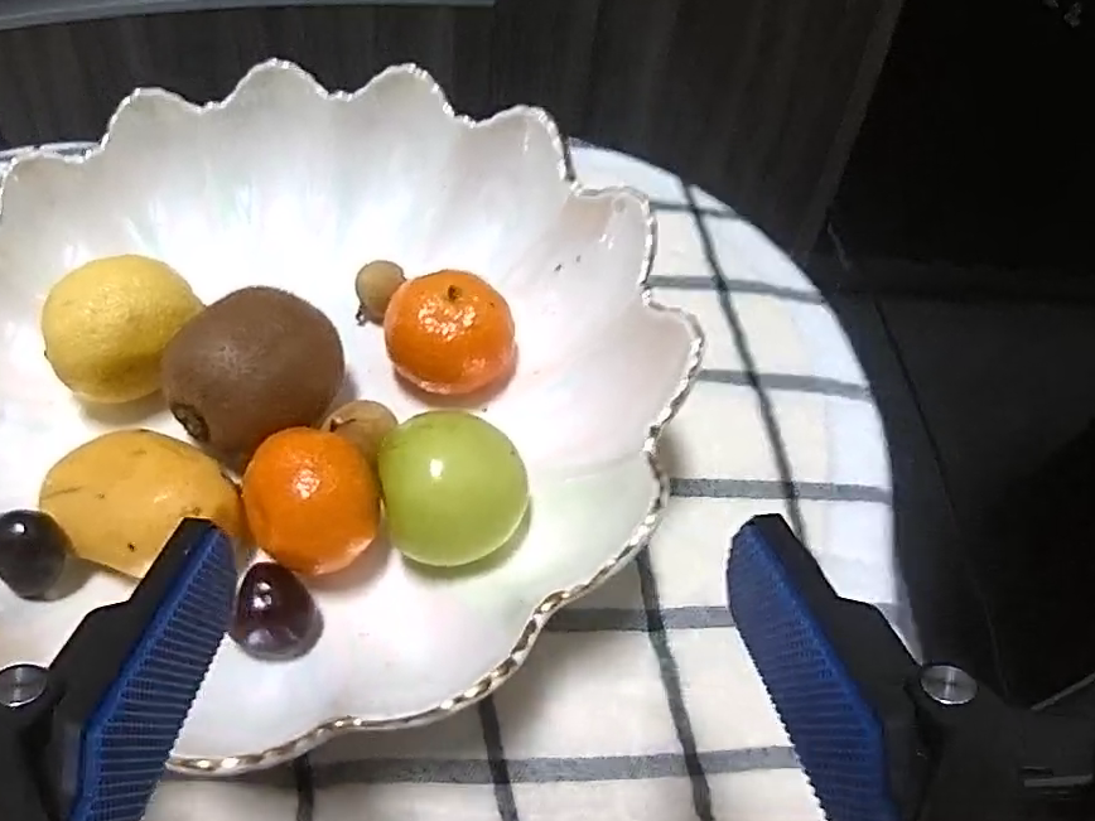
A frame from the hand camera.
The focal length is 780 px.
Q1. Please estimate how far the dark cherry at pixel (275, 617) lies from the white scalloped bowl at pixel (281, 184). Use m.
A1. 0.198

Q2. i wonder if the green apple at pixel (450, 474) is wider than 0.1 meters
True or false?
A2. false

Q3. In this image, which is closer: the dark cherry at pixel (275, 617) or the white scalloped bowl at pixel (281, 184)?
A3. dark cherry

Q4. Find the depth of the green apple at pixel (450, 474). Use m.
A4. 0.225

